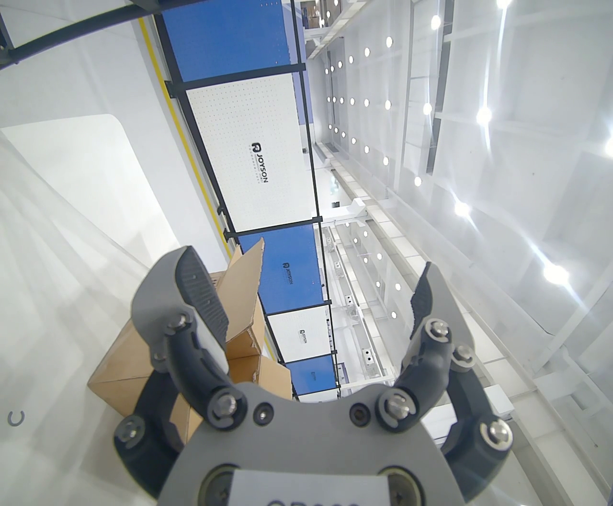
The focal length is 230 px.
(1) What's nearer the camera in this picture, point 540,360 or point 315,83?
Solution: point 540,360
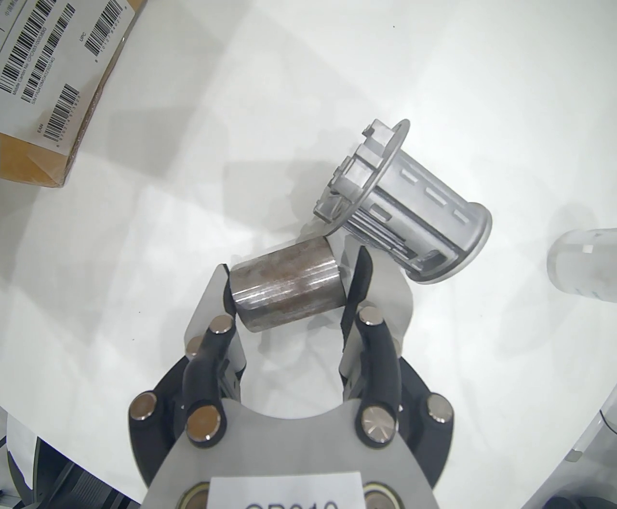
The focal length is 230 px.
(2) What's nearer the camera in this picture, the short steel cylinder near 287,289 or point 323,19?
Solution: the short steel cylinder near 287,289
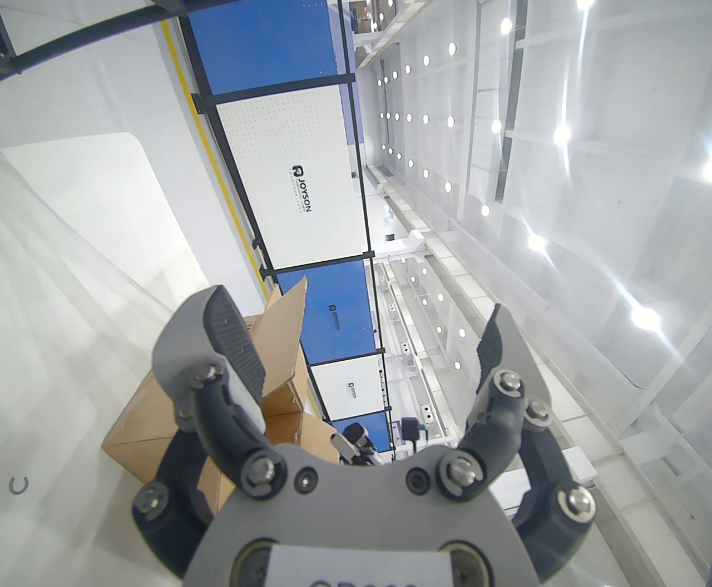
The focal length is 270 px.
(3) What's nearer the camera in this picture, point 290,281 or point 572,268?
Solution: point 290,281
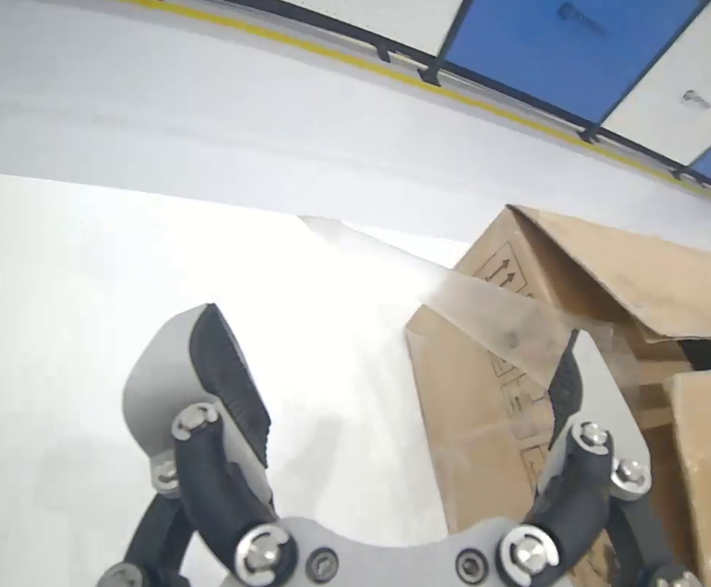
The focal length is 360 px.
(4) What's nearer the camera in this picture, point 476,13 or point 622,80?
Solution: point 476,13
